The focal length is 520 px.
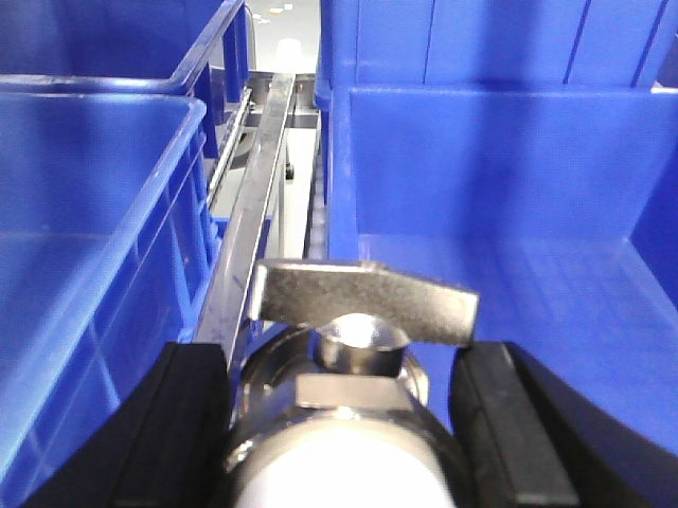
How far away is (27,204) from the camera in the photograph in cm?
52.0

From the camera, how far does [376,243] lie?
56.0 centimetres

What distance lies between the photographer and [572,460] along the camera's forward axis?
76 mm

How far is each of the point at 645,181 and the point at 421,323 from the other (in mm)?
489

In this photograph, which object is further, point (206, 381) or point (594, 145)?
point (594, 145)

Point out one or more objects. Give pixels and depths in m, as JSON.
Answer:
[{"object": "blue box", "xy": [509, 212], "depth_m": 0.526}, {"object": "metal rail", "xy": [260, 191], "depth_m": 0.631}]

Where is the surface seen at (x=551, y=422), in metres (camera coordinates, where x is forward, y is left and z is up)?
(0.085, -0.035, -0.030)

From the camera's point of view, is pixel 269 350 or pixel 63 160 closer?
pixel 269 350

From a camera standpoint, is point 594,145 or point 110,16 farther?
point 110,16

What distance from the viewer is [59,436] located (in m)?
0.232

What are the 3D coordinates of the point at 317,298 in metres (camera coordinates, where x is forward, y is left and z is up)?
(0.114, 0.004, -0.014)

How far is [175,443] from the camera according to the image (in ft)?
0.262

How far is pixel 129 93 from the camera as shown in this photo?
46.4 centimetres

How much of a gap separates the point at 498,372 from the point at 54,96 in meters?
0.480

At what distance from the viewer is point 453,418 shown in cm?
10.6

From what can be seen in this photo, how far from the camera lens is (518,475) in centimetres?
7.5

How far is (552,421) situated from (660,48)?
0.495 m

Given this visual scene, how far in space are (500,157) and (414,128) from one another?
0.289ft
